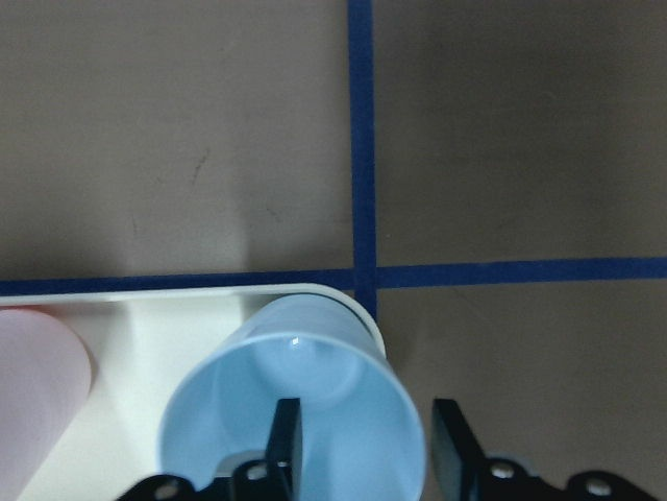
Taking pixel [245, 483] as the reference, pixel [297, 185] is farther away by 0.100 m.
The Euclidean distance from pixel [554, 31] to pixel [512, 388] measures 0.157 m.
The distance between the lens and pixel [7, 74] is 0.198 m.
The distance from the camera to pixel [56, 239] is 0.210 m.
